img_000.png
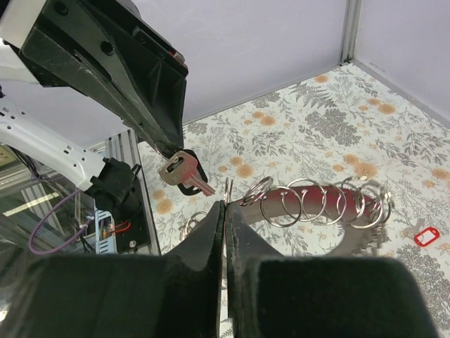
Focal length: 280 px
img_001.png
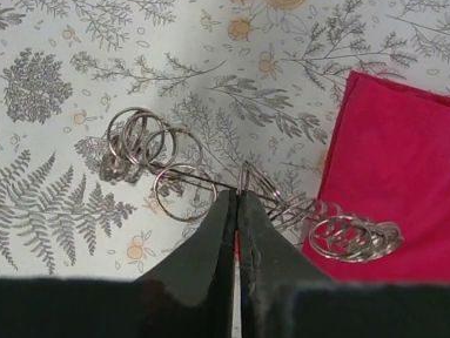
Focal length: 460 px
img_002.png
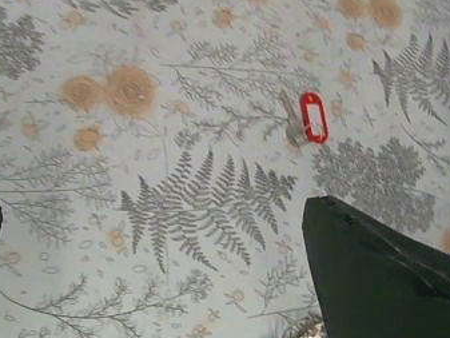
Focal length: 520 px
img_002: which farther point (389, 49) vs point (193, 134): point (389, 49)
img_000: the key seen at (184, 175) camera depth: 18.7 centimetres
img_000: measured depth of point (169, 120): 19.3 centimetres
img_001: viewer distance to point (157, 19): 38.9 centimetres
